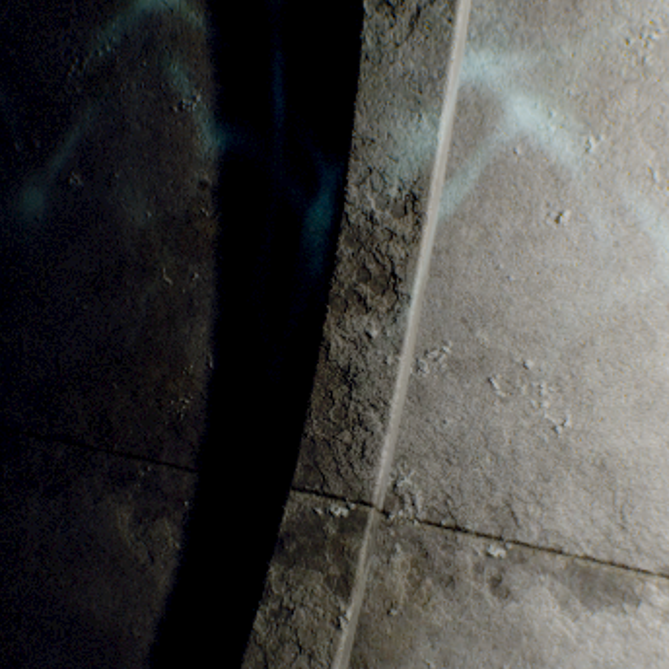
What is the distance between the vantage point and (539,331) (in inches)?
77.5

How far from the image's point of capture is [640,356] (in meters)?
1.90

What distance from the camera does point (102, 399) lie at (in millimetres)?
2228

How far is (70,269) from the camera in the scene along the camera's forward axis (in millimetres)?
2345

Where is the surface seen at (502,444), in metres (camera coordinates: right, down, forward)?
(0.53, 0.36, 1.94)

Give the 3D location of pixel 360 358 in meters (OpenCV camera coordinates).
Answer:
(0.08, 0.08, 1.86)

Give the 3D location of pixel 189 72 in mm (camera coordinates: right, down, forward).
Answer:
(-482, -847, 2175)

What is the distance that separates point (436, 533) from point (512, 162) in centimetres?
116

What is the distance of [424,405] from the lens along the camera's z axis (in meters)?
2.01

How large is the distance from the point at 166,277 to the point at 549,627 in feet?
5.58

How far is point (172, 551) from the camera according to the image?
6.49 feet

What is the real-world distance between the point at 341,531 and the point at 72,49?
1.86 metres

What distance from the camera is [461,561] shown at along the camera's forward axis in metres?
1.85

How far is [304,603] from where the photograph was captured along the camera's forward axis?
165 centimetres

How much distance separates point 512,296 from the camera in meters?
1.99

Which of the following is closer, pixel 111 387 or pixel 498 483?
pixel 498 483

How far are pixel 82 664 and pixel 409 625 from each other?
3.38 ft

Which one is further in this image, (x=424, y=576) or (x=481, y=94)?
(x=481, y=94)

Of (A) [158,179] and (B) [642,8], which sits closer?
(B) [642,8]

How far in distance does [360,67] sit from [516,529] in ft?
4.65

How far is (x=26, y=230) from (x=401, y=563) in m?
1.83
